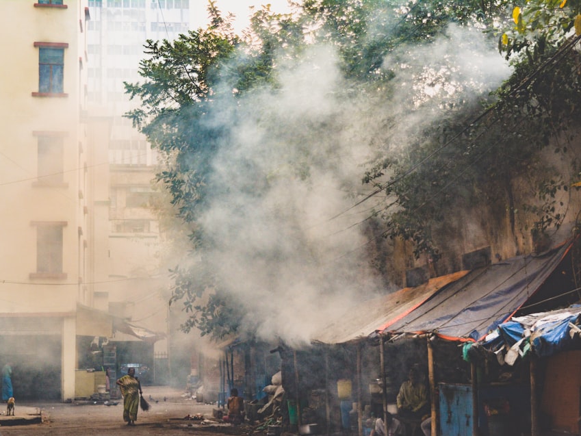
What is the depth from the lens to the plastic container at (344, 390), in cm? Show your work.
Edge pixels: (344, 378), (344, 399)
Actual span parallel to the image plane: about 38.8 cm
Span in pixels = 399 - 378 = 21 px
Focal length: about 790 px
Distance from the camera = focal length * actual span / span in pixels = 790 * 38.8 / 21 = 1459.6 cm
